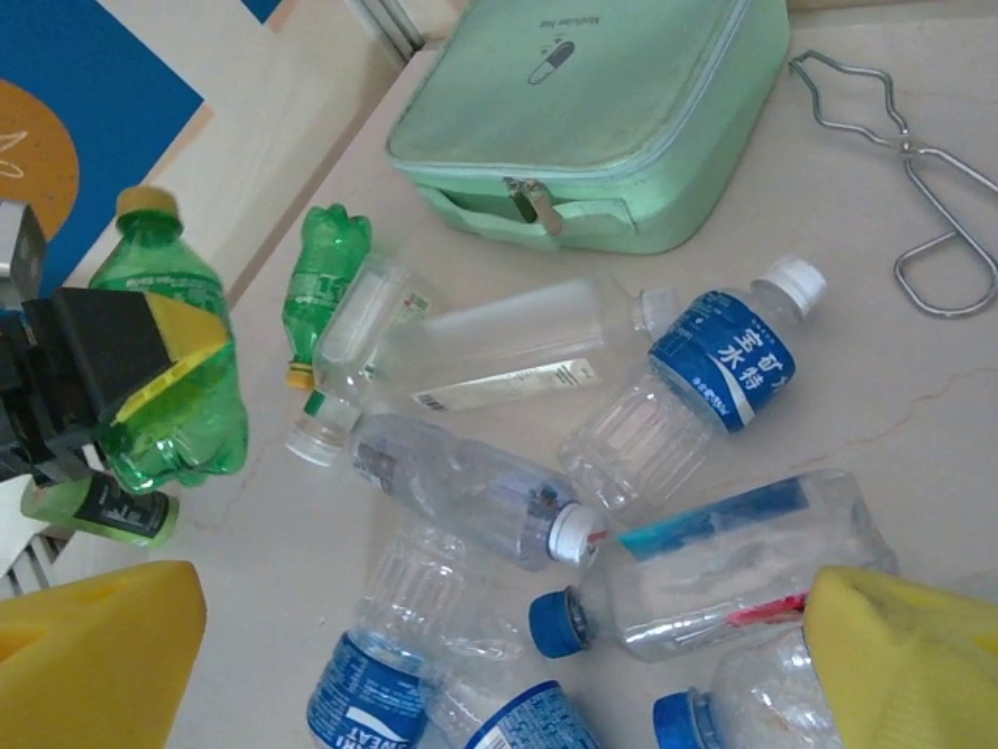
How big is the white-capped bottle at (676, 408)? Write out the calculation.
Real size ≈ 16.1 cm
Edge pixels: (592, 496), (813, 266)
Size in the image = sqrt((813 - 592)^2 + (496 - 266)^2) = 319 px
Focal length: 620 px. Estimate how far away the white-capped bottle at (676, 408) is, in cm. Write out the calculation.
Distance = focal length * real size / size in the image = 620 * 16.1 / 319 = 31.3 cm
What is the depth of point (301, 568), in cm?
44.5
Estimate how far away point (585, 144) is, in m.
0.37
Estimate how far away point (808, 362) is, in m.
0.33
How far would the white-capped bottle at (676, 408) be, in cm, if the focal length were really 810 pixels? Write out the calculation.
Distance = focal length * real size / size in the image = 810 * 16.1 / 319 = 40.9 cm
